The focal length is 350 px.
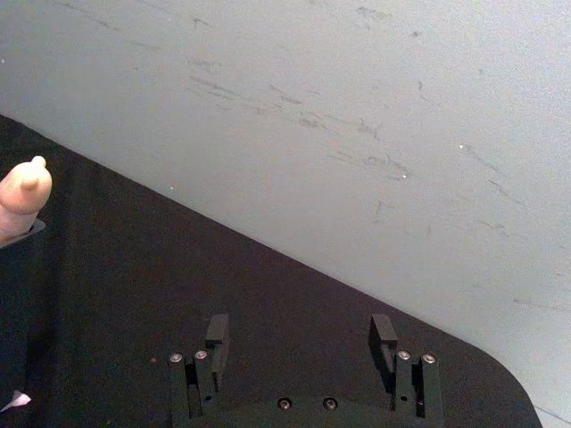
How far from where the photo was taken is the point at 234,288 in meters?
0.36

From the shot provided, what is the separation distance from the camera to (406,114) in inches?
14.18

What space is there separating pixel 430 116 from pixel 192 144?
0.28m

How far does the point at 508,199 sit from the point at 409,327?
175 mm

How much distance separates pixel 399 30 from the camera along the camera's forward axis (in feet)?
1.10

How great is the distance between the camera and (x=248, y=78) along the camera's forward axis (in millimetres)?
392

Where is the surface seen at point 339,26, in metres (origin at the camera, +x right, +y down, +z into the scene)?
(0.056, -0.188, 0.349)

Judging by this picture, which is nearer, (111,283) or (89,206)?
(111,283)

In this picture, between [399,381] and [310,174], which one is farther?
[310,174]

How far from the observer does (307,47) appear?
1.194 ft

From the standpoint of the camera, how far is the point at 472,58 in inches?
12.90

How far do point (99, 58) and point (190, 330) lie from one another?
1.168 ft

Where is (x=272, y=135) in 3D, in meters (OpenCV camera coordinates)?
(-0.013, -0.091, 0.407)

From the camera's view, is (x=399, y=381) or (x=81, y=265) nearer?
(x=399, y=381)

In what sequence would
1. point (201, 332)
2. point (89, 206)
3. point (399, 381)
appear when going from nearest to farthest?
point (399, 381) < point (201, 332) < point (89, 206)

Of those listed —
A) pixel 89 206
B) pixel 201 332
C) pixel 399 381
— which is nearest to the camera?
pixel 399 381

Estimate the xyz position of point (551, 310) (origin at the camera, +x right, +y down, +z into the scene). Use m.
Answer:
(0.300, 0.108, 0.389)

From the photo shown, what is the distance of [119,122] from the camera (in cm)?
45.6

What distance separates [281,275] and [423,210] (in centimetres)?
17.4

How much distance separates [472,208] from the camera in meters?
0.37

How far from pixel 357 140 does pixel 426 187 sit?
9.0 cm

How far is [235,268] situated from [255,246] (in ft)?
0.18

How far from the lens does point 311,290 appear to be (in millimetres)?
397
